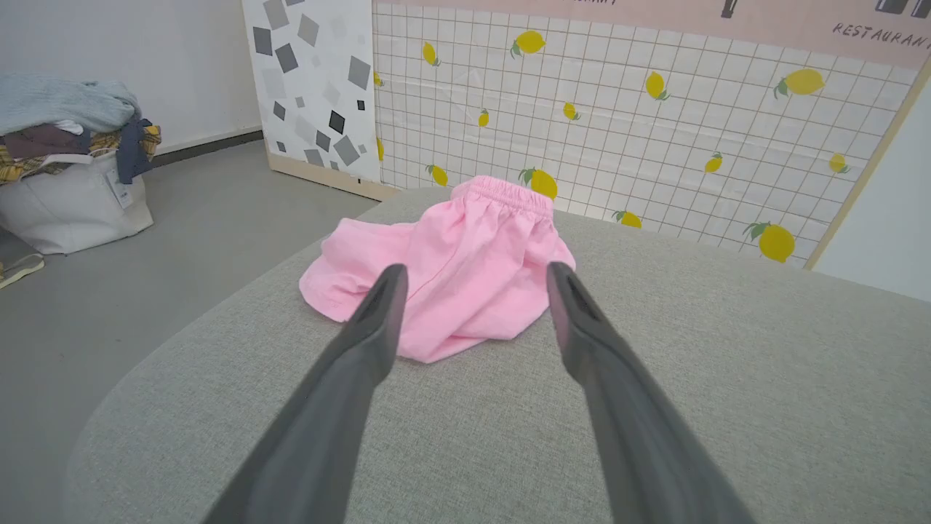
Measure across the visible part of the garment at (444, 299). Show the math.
Actual size ≈ 10.8 cm
Edge pixels: (419, 219), (461, 352)
Size in the image = √((461 - 419)² + (352 - 219)²) = 139 px
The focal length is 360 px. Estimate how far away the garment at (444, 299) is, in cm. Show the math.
Depth = focal length × actual size / size in the image = 360 × 10.8 / 139 = 28.0 cm
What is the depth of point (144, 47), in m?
1.239
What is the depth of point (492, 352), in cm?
27.2
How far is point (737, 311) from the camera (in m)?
0.327
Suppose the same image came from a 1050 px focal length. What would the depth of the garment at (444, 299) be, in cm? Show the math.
Depth = focal length × actual size / size in the image = 1050 × 10.8 / 139 = 81.6 cm
